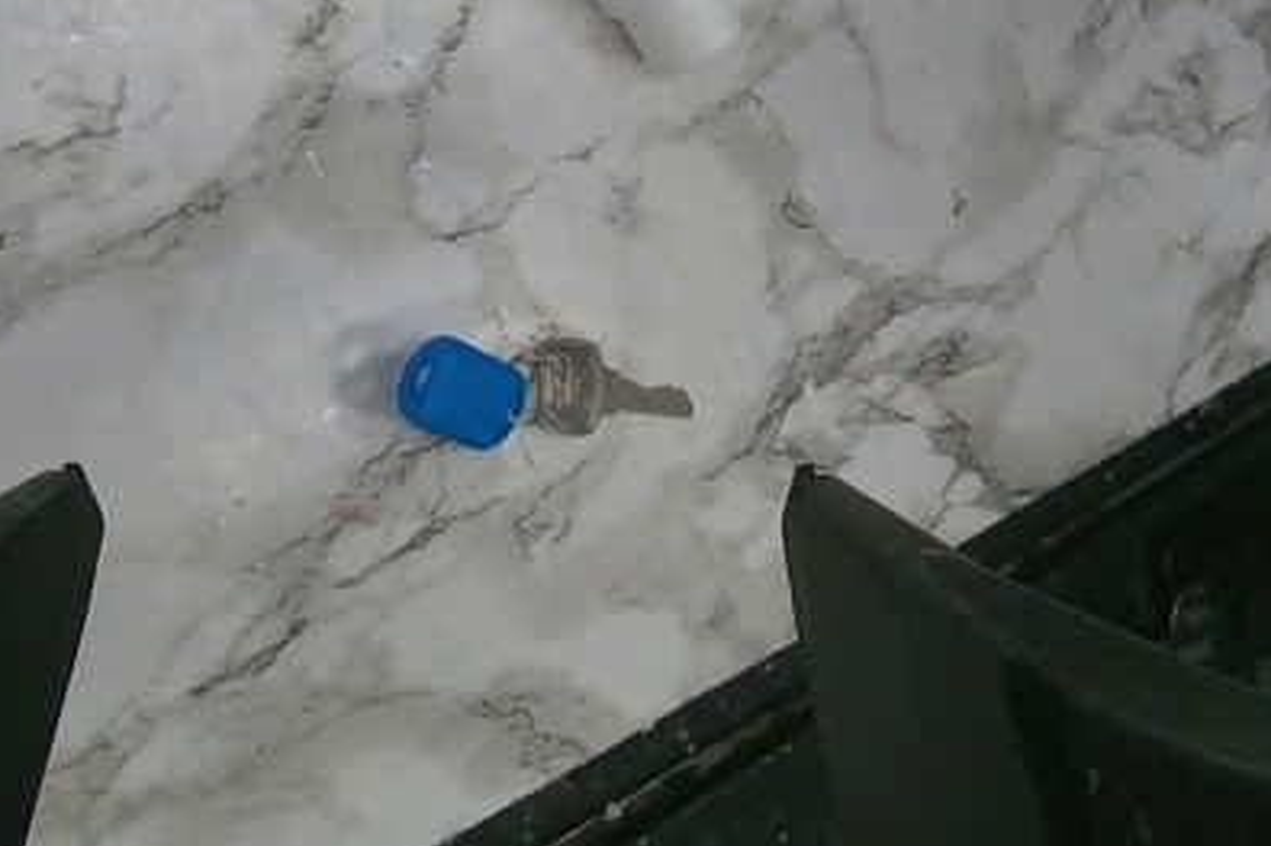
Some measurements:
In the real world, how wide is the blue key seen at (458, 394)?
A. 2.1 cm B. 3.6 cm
A
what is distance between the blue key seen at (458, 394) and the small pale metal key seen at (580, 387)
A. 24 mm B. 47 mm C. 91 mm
B
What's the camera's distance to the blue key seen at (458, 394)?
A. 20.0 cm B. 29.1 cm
B
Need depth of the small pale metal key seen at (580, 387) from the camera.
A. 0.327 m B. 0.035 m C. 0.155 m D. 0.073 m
A
